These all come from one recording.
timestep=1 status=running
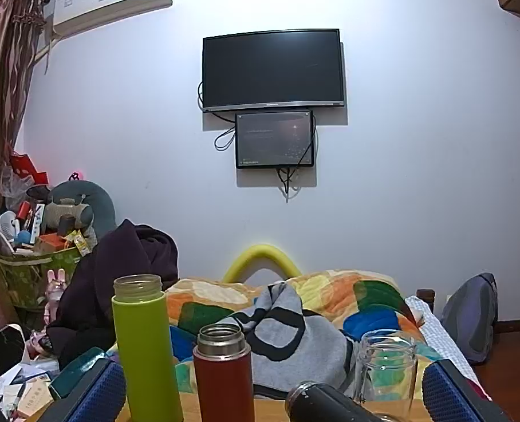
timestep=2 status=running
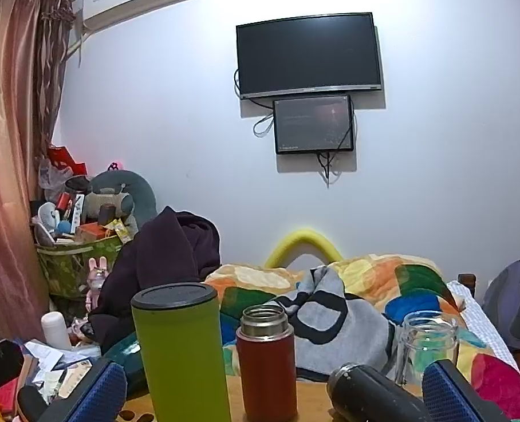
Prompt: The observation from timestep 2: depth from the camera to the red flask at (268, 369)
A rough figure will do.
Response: About 0.3 metres from the camera.

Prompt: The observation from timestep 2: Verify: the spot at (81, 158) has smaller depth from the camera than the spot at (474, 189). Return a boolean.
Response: false

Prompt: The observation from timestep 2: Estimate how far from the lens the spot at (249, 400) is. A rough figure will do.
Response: Somewhere near 0.3 metres.

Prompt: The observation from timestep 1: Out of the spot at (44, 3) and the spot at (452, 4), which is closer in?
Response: the spot at (452, 4)

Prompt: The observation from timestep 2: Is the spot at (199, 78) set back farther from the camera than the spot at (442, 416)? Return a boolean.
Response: true

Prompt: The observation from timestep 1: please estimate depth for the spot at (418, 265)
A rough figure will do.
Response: Roughly 1.8 metres from the viewpoint.

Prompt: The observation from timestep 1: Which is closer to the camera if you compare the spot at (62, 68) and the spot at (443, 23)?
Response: The spot at (443, 23), it seems.

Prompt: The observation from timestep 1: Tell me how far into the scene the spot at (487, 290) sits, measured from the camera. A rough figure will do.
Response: Close to 1.5 metres.

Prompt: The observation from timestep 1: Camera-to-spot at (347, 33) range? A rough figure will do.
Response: Depth: 1.8 metres.

